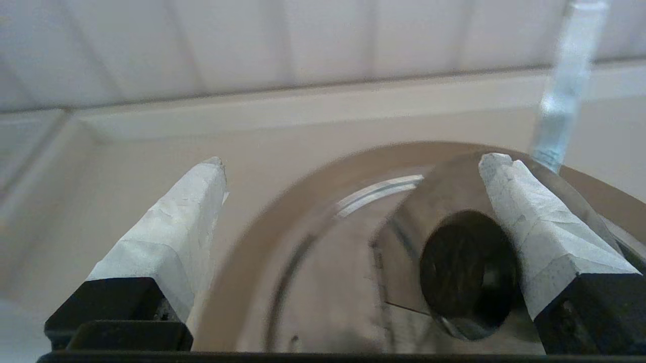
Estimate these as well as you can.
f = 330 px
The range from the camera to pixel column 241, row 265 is 197 mm.
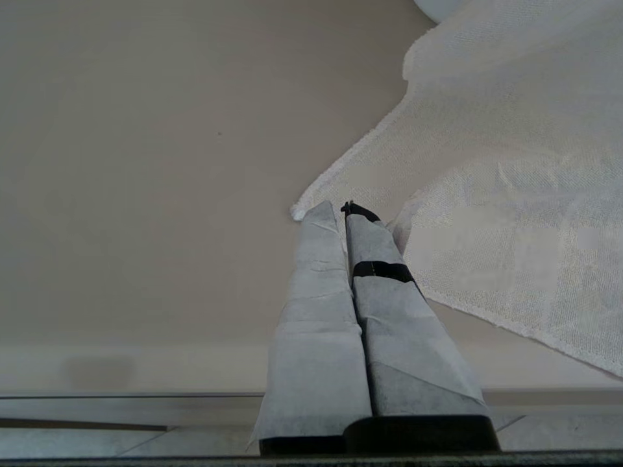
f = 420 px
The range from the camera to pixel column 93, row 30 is 233 mm.
